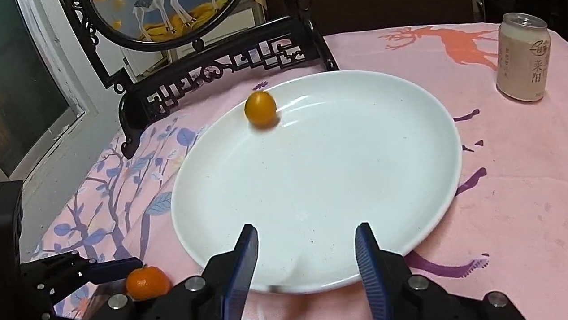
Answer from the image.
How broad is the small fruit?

0.038 meters.

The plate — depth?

0.237 meters.

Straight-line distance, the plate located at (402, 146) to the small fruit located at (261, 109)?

0.157 meters.

